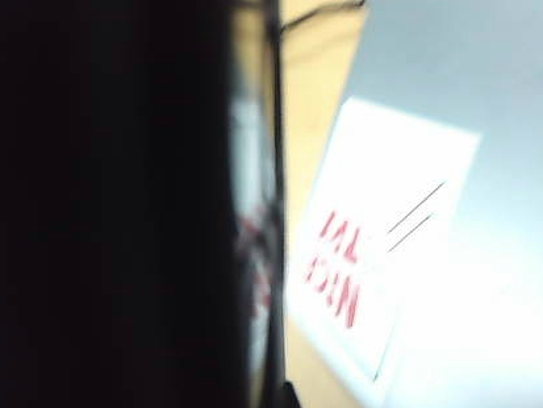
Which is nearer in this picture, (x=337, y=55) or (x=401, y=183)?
(x=401, y=183)

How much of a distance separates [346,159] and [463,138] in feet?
0.236

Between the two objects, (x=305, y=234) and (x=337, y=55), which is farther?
(x=337, y=55)

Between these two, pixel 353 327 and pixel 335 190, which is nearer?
pixel 353 327

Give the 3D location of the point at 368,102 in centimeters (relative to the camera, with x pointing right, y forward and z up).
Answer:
(4.0, 24.0, 4.1)

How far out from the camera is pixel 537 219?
0.492 feet

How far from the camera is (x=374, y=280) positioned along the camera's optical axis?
0.213 meters

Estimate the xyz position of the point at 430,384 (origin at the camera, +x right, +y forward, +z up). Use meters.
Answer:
(0.047, 0.176, -0.053)

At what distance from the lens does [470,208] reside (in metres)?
0.174

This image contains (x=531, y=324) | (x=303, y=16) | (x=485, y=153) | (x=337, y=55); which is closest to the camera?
(x=531, y=324)

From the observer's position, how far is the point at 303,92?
35.5cm

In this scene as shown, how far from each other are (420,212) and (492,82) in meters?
0.047

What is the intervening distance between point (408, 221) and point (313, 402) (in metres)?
0.113

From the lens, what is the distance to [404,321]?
193 millimetres

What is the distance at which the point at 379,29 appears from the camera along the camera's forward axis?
9.56 inches

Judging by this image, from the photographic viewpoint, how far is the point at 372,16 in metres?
0.250

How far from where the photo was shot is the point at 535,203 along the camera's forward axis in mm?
151

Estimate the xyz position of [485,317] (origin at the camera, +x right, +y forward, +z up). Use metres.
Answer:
(0.058, 0.160, -0.031)

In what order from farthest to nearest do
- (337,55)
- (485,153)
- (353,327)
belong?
(337,55)
(353,327)
(485,153)

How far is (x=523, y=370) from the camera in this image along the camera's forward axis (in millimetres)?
146

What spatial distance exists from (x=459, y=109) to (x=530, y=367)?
81 millimetres

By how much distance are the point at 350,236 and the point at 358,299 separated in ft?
0.085
